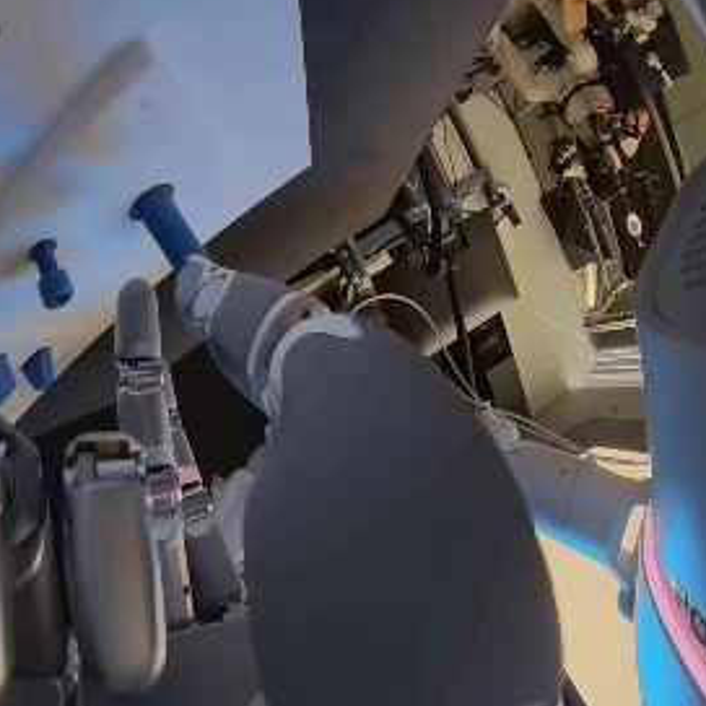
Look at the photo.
Does the point at [68, 380] or the point at [185, 76] sit farther from the camera? the point at [68, 380]
The point at [359, 133] — depth? ~0.250 m
I want to know how far the point at [447, 193] is from the camera. ~1.261 m
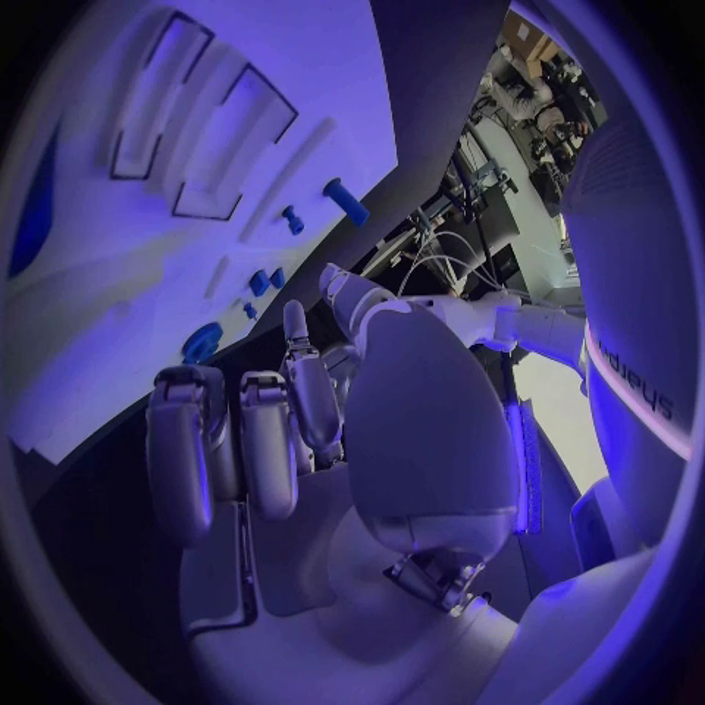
Does the point at [472, 206] or the point at [194, 303] sit farther from the camera? the point at [472, 206]
The point at [369, 175] — depth? ~0.204 m
I want to know how far the point at [291, 294] is from the camera. ~0.414 m
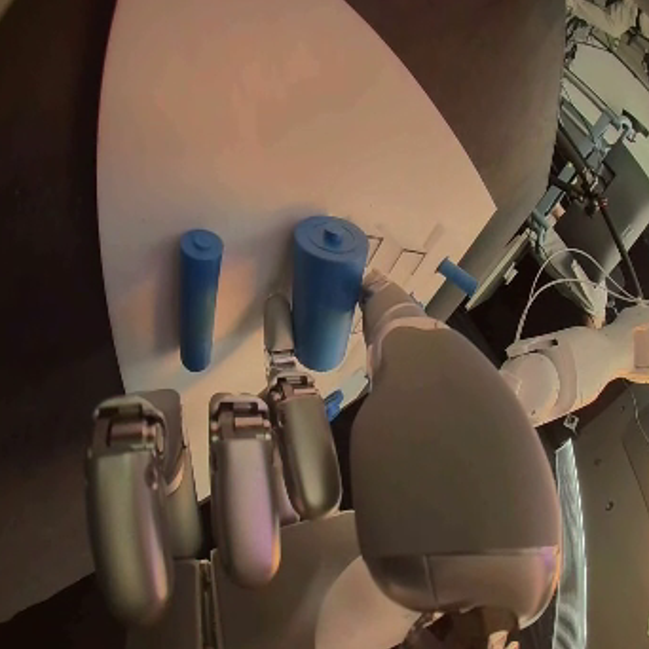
Does the point at [315, 124] or the point at [460, 240] sit farther from the camera? the point at [460, 240]
The point at [471, 148] — depth? ~0.158 m
I want to know how far the point at [222, 164] is from the camera. ~0.074 m
